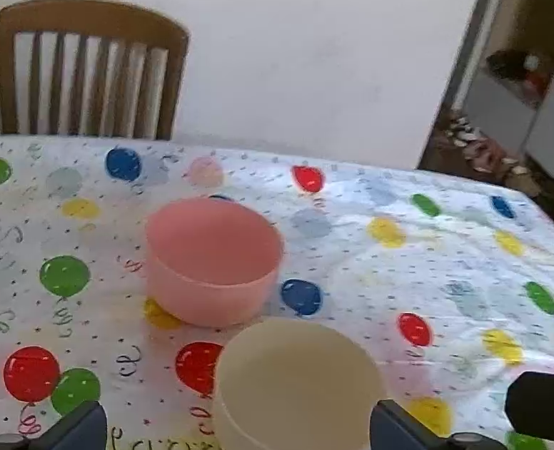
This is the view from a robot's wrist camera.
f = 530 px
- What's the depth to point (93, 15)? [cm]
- 105.4 cm.
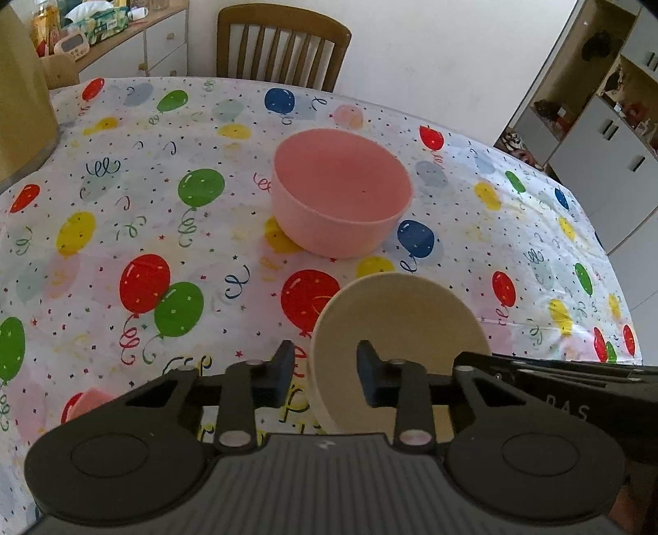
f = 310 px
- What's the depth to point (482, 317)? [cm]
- 24.9 cm.
